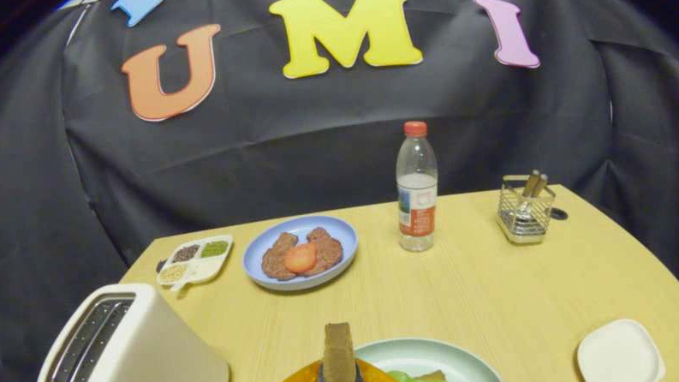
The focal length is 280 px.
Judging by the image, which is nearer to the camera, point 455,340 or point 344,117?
point 455,340

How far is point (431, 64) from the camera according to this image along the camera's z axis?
2.068 ft

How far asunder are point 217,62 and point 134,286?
0.679 m

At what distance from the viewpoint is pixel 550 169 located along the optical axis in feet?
2.321

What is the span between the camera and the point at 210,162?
70.1cm

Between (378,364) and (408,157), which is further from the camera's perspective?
(408,157)

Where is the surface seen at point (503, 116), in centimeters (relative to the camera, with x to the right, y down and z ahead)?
(45.9, -27.1, 66.8)

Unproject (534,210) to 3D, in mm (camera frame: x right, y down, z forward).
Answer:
(331, 20, 384)

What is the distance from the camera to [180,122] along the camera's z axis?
653 mm

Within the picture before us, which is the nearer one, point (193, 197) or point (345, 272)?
point (345, 272)

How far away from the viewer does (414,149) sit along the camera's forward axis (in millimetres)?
382

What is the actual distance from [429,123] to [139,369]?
0.774 metres

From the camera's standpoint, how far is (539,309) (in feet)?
0.829

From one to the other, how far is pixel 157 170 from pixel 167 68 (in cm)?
35.3

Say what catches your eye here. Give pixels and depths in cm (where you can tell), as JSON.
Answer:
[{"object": "green plate", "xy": [475, 369], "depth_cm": 18.7}, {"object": "bread slice", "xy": [338, 361]}, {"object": "toaster", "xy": [133, 373]}]

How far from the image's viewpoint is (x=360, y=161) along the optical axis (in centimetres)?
72.7

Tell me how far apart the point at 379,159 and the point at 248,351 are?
0.596 meters

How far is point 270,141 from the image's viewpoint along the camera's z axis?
2.307ft
